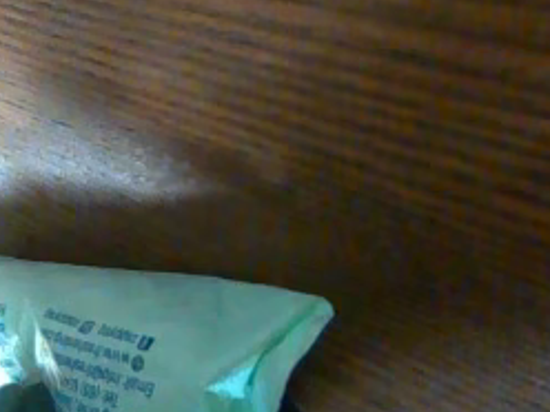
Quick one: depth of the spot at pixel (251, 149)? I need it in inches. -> ~3.0 in.
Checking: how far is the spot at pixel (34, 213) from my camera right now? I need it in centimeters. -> ~11.3 cm.
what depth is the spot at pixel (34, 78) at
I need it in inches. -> ~3.6 in.
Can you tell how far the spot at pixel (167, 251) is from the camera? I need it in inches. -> ~3.8 in.
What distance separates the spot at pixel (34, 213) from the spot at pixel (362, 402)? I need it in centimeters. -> ~5.9 cm.
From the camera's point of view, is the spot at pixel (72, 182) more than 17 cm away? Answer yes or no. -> No.
